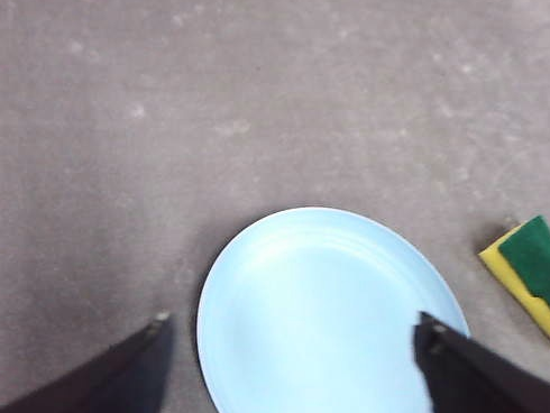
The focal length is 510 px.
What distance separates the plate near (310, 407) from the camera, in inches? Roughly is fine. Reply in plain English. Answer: The distance between the lens and the plate near (310, 407) is 13 in.
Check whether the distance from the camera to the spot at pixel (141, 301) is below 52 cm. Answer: Yes.
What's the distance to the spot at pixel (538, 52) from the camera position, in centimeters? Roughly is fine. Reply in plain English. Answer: In camera coordinates, the spot at pixel (538, 52) has a depth of 68 cm.
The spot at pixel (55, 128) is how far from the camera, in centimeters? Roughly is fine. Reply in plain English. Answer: Seen from the camera, the spot at pixel (55, 128) lies at a depth of 40 cm.
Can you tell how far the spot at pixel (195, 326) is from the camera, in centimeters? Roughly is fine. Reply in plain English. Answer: Relative to the camera, the spot at pixel (195, 326) sits at a depth of 35 cm.
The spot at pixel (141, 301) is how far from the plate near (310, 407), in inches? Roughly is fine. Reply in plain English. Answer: The direct distance between the plate near (310, 407) and the spot at pixel (141, 301) works out to 5 in.
